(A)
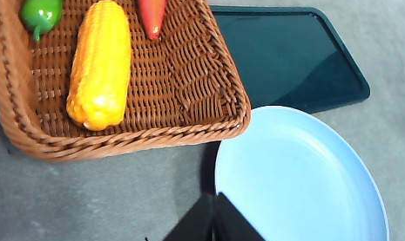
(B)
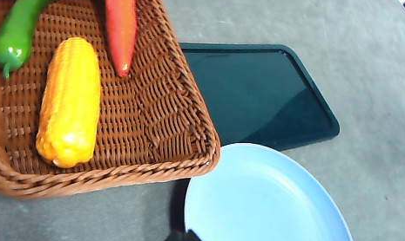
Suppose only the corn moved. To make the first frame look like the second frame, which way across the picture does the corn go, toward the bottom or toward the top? toward the bottom
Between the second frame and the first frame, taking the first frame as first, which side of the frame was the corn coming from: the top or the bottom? the top
